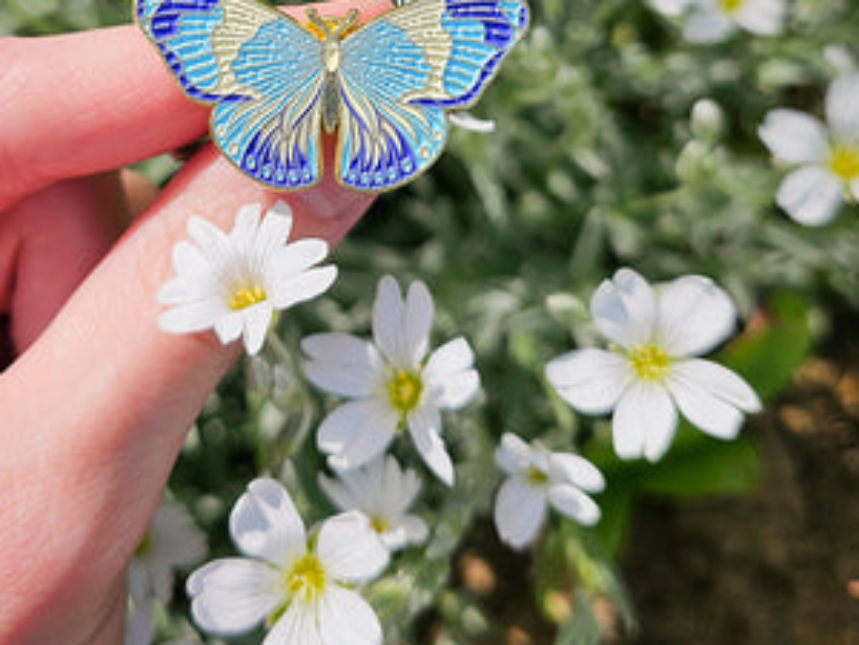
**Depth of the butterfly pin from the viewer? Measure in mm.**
201 mm

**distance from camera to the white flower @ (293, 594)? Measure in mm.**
215 mm

